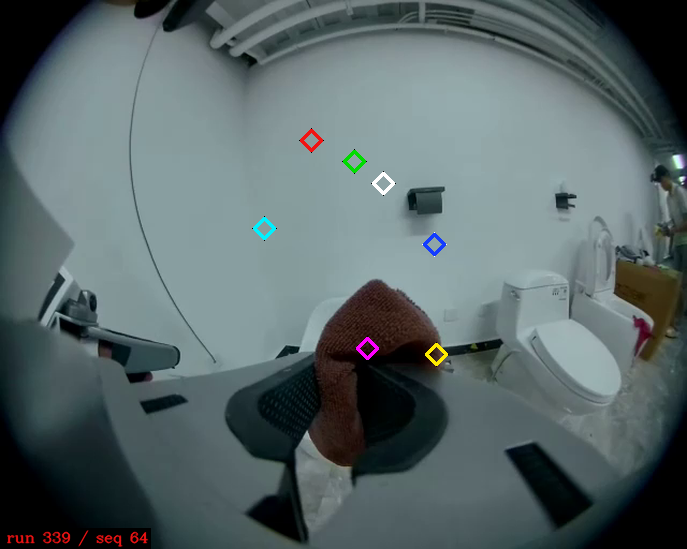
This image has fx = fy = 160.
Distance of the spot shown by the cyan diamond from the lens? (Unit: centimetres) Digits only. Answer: 103.3
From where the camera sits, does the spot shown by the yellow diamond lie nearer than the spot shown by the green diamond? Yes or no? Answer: Yes
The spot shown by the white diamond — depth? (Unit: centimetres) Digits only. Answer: 80.8
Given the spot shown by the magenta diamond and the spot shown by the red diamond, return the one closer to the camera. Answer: spot shown by the magenta diamond
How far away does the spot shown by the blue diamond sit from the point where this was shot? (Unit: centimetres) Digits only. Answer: 82.9
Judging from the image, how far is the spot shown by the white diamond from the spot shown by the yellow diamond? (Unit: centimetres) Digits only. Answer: 92.0
